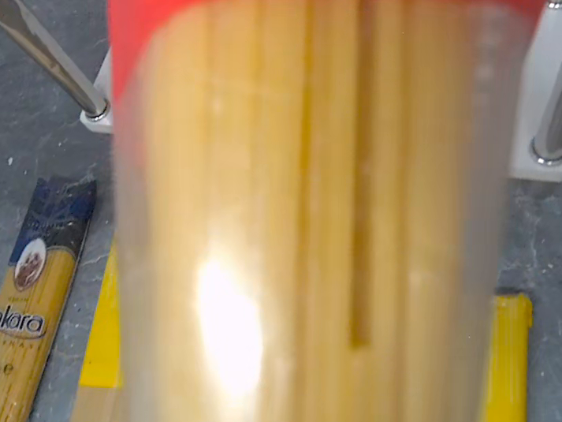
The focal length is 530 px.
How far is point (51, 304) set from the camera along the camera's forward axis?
56.3cm

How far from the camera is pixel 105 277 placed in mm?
561

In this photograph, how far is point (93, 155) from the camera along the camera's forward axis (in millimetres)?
654

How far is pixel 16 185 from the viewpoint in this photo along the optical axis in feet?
2.19

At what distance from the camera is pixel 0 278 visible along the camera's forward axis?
618 mm

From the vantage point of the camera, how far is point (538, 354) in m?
0.44

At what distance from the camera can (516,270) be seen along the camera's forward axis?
47.2 cm

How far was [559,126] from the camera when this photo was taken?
393 millimetres
